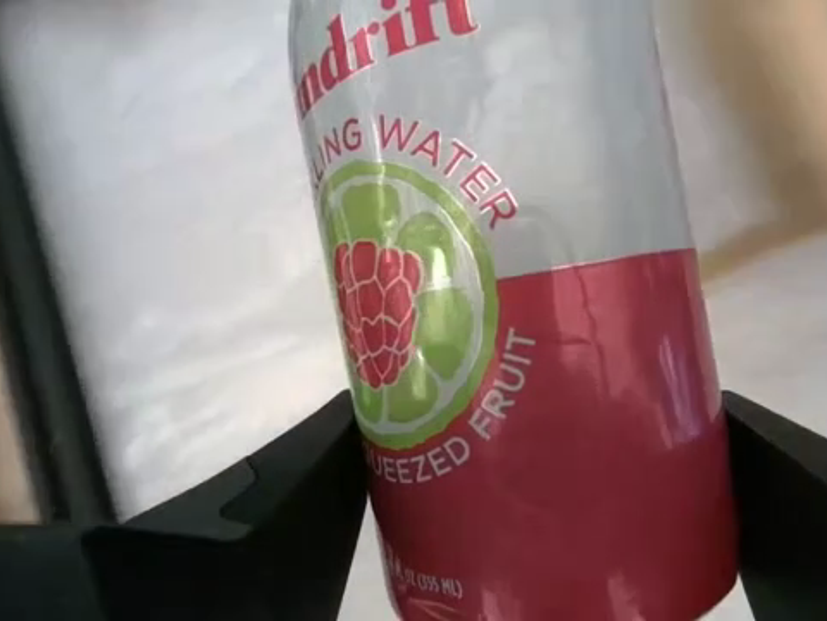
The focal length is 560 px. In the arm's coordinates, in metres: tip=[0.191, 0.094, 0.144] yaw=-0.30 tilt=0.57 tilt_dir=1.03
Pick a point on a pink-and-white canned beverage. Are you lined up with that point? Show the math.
Pink-and-white canned beverage: at (510, 256)
Spot straight below the gripper: (523, 413)
Error right in the picture: about -0.011 m
Error up in the picture: about 0.020 m
Picture right, in the arm's axes = (cos(yaw), sin(yaw)) = (cos(-0.30), sin(-0.30)) = (0.955, -0.296)
Picture up, in the arm's axes = (-sin(yaw), cos(yaw)) = (0.296, 0.955)
Move = error right * picture right + error up * picture up = -0.011 * (0.955, -0.296) + 0.020 * (0.296, 0.955) = (-0.005, 0.022) m
Goal = tip + move = (0.191, 0.094) + (-0.005, 0.022) = (0.186, 0.116) m
Distance to move = sqrt((-0.005)^2 + 0.022^2) = 0.023 m
Lined up (within 0.02 m)? 0.023 >= 0.02, so no
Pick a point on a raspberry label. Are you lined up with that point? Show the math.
Raspberry label: at (410, 261)
Spot straight below the gripper: (523, 413)
Error right in the picture: about -0.024 m
Error up in the picture: about 0.020 m
Picture right, in the arm's axes = (cos(yaw), sin(yaw)) = (cos(-0.30), sin(-0.30)) = (0.955, -0.296)
Picture up, in the arm's axes = (-sin(yaw), cos(yaw)) = (0.296, 0.955)
Move = error right * picture right + error up * picture up = -0.024 * (0.955, -0.296) + 0.020 * (0.296, 0.955) = (-0.017, 0.026) m
Goal = tip + move = (0.191, 0.094) + (-0.017, 0.026) = (0.174, 0.120) m
Distance to move = sqrt((-0.017)^2 + 0.026^2) = 0.031 m
Lined up (within 0.02 m)? 0.031 >= 0.02, so no
